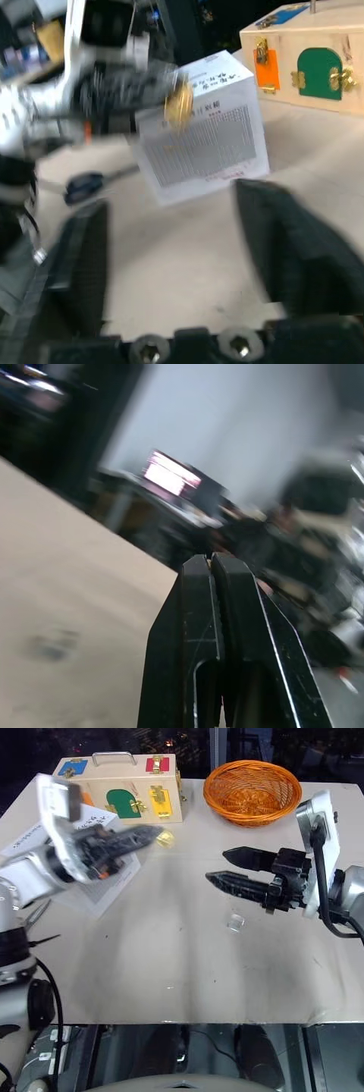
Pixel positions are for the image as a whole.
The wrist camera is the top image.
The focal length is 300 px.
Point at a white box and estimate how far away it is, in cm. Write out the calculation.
Location: (205, 136)
Opposite edges: (133, 148), (260, 108)
Size in the image = √((260 - 133)² + (148 - 108)²) = 133 px
Physical size ≈ 15.7 cm
Distance from the camera = focal length × physical size / size in the image = 300 × 15.7 / 133 = 35.4 cm
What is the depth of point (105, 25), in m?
0.216
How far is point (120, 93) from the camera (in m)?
0.204
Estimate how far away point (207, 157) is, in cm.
37.8
